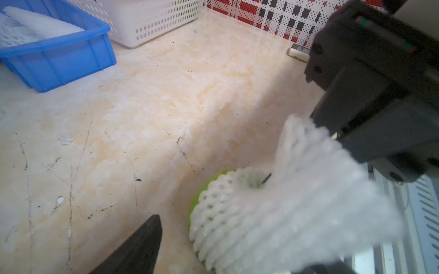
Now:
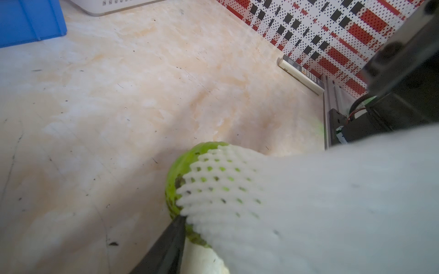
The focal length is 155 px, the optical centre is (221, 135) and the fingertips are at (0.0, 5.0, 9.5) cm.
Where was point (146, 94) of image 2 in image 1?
[164, 92]
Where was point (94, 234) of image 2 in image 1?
[128, 173]
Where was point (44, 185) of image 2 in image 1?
[102, 146]
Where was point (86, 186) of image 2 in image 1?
[124, 147]
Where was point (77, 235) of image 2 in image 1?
[118, 173]
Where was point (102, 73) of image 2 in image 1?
[136, 82]
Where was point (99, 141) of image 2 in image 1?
[133, 122]
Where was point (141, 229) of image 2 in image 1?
[156, 173]
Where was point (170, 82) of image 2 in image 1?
[183, 82]
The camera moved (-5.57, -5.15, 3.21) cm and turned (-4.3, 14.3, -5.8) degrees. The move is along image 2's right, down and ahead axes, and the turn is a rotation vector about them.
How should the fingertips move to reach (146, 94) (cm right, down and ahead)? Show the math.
In image 1: (164, 92)
Lens distortion: small
Corrected for the turn = (164, 92) rotated by (4.3, -14.3, 5.8) degrees = (119, 64)
Shift in y = 64 − 94 = -30 px
Pixels from centre = 64 − 135 = -71 px
Depth = (focal length × move down − pixels from centre × move ahead) / shift = (155 × (-5.15) − (-71) × 3.21) / (-30) = (-798.25 − (-227.91)) / (-30) = -570.34 / (-30) = 19.0 cm
Right of the camera ≈ -9.3 cm
Down from the camera ≈ -4.8 cm
Offset = (right, down, depth) − fingertips = (-9.3, -4.8, 19.0) − (0.0, 5.0, 9.5) = (-9.3, -9.8, 9.5) cm
Between the fingers? no
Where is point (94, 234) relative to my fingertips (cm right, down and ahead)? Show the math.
In image 1: (128, 173)
Lens distortion: small
Corrected for the turn = (128, 173) rotated by (4.3, -14.3, 5.8) degrees = (63, 154)
Shift in y = 154 − 234 = -80 px
Pixels from centre = 154 − 135 = 19 px
Depth = (focal length × move down − pixels from centre × move ahead) / shift = (155 × (-5.15) − 19 × 3.21) / (-80) = (-798.25 − 60.99) / (-80) = -859.24 / (-80) = 10.7 cm
Right of the camera ≈ -8.9 cm
Down from the camera ≈ 6.5 cm
Offset = (right, down, depth) − fingertips = (-8.9, 6.5, 10.7) − (0.0, 5.0, 9.5) = (-8.9, 1.5, 1.2) cm
Between the fingers? no
